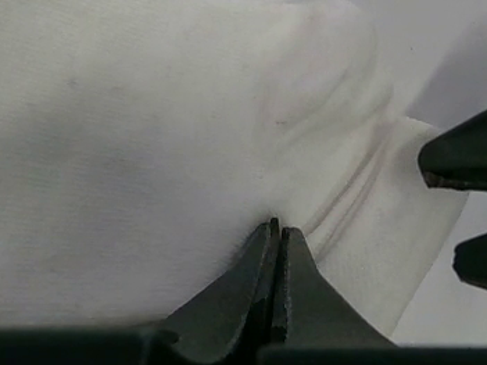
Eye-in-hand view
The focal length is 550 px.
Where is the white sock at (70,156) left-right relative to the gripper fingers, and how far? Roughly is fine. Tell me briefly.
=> About 5 centimetres to the left.
